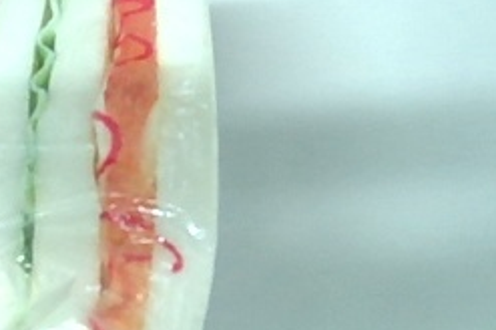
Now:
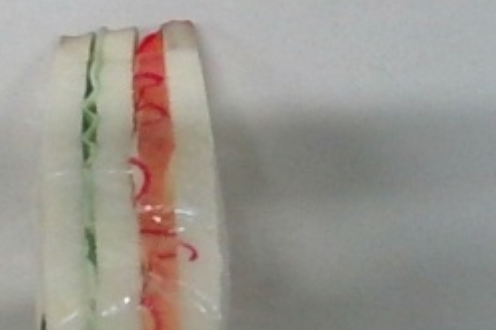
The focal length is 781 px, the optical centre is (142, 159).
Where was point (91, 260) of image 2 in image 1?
moved
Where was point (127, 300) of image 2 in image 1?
moved
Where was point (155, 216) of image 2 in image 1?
moved
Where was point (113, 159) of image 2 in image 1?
moved
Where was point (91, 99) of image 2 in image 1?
moved
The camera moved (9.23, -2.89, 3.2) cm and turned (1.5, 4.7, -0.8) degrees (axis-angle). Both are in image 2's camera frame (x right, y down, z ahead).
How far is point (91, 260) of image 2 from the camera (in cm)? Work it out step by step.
Same point in image 1: it moved, so can't triangulate
Depth ≈ 19.2 cm
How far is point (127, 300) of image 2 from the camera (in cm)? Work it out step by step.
Same point in image 1: it moved, so can't triangulate
Depth ≈ 18.7 cm
